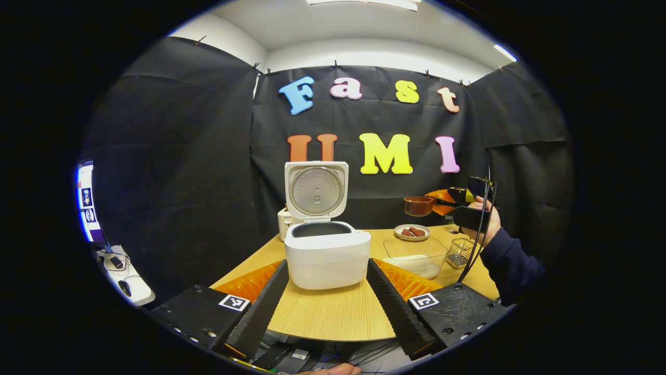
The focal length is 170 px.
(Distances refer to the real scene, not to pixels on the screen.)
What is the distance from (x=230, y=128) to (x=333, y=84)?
0.764 metres

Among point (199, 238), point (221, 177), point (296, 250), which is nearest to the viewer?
point (296, 250)

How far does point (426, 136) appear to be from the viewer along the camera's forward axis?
0.900 meters

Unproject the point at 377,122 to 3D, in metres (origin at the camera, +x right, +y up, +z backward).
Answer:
(0.286, 0.489, -0.949)

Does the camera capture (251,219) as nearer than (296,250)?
No

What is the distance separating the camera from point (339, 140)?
977 mm

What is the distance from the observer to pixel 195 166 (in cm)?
59.6

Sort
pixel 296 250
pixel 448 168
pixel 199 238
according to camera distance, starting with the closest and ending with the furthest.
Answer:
pixel 296 250
pixel 199 238
pixel 448 168

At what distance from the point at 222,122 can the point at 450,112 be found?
4.843 feet

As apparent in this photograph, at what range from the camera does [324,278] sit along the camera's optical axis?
0.365 m

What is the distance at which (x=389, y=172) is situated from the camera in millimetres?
960

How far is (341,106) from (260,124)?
549mm

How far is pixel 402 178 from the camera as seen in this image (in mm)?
953

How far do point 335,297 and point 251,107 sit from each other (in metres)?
1.220

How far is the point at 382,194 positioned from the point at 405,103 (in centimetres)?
72.2

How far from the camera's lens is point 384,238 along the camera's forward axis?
75.5 cm

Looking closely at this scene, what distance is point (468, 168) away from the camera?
2.778 ft

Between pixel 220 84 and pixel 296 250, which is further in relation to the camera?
pixel 220 84

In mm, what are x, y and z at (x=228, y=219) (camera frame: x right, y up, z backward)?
(-578, -187, -780)

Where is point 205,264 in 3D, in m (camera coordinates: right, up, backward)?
(-0.668, -0.445, -0.594)

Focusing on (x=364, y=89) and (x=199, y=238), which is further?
(x=364, y=89)

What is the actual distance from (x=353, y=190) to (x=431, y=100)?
0.926 meters

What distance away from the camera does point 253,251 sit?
0.918 metres
